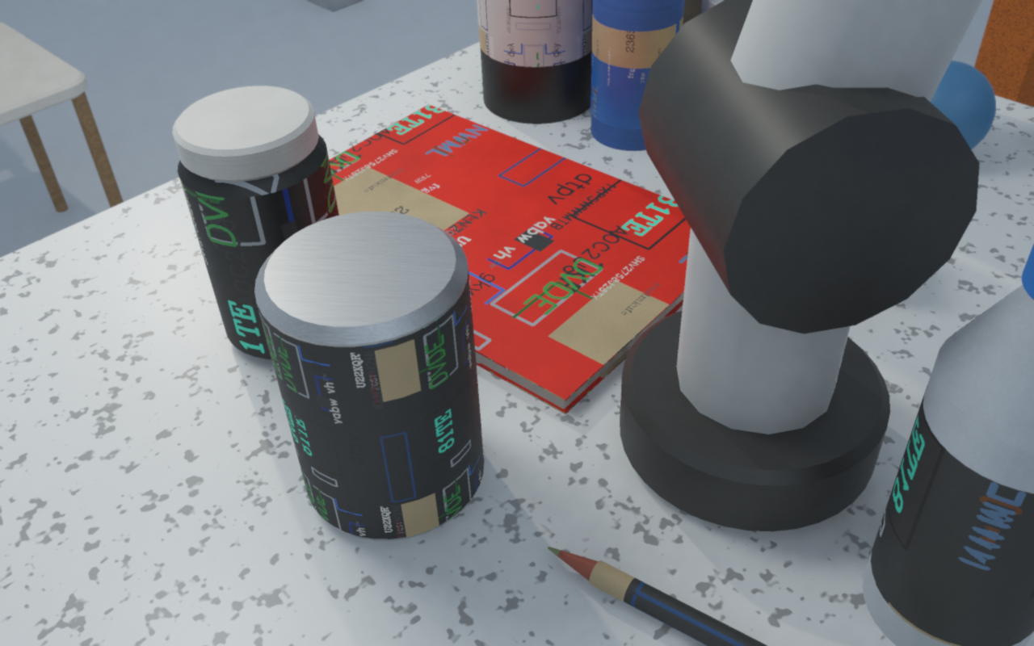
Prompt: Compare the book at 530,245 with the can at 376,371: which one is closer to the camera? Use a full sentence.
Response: Between the book at 530,245 and the can at 376,371, the one more in the foreground is the can.

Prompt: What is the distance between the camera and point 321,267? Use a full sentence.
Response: The range from the camera to point 321,267 is 0.335 m.

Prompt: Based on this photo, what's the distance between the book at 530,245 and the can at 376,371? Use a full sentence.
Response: Taking depth into account, the book at 530,245 and the can at 376,371 are 0.208 m apart.

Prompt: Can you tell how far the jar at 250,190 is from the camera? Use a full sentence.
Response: Along the camera's viewing axis, the jar at 250,190 is 0.398 m out.

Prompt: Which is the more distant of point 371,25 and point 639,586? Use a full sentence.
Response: In this photo, of point 371,25 and point 639,586, the more distant one is point 371,25.

